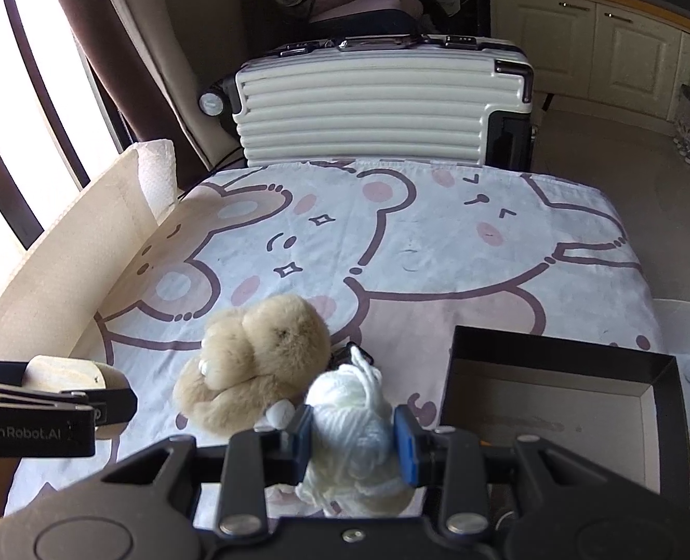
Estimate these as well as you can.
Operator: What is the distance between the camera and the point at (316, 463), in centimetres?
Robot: 11.8 centimeters
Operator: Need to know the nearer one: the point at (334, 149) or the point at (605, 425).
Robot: The point at (605, 425)
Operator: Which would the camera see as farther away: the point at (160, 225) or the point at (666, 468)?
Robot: The point at (160, 225)
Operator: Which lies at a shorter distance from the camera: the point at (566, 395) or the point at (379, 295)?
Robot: The point at (566, 395)
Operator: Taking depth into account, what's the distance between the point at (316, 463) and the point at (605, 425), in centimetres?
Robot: 28.6 centimeters
